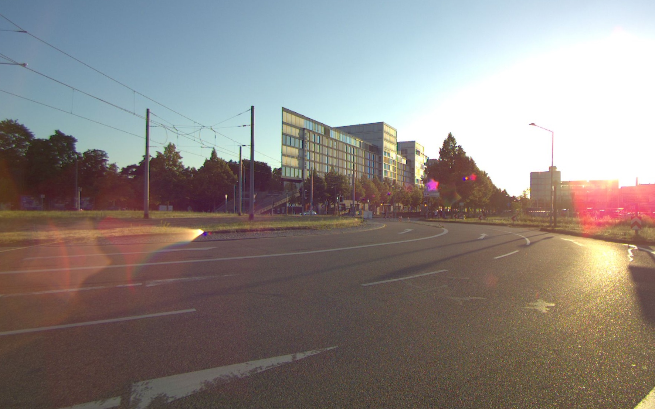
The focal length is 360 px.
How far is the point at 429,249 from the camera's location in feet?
38.1

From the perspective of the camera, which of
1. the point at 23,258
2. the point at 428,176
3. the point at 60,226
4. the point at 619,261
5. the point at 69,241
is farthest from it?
the point at 428,176

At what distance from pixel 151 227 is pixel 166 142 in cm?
6068

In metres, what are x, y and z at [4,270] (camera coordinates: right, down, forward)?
(-6.28, 1.24, 7.23)

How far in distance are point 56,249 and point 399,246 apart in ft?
32.4

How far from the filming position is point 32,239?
12.0 meters

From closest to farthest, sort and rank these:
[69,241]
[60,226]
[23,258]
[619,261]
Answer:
[23,258]
[619,261]
[69,241]
[60,226]

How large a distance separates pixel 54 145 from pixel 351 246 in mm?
81201

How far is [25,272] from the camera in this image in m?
7.10

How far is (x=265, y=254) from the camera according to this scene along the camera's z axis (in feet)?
32.3

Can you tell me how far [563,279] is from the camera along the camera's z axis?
7.43 m

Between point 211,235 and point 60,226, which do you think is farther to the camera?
point 60,226

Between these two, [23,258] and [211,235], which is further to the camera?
[211,235]

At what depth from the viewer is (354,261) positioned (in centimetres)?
906

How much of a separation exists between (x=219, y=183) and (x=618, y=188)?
210 feet

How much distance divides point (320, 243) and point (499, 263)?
5.68 metres

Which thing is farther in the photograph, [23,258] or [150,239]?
[150,239]

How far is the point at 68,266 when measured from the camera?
7691 mm

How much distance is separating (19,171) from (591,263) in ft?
299

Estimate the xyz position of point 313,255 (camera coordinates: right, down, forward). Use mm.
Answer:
(-382, 1328, 9943)

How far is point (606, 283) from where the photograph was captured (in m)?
6.91

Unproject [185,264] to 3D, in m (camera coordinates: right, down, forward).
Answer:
(-3.18, 1.28, 8.20)

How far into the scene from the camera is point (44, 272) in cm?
716
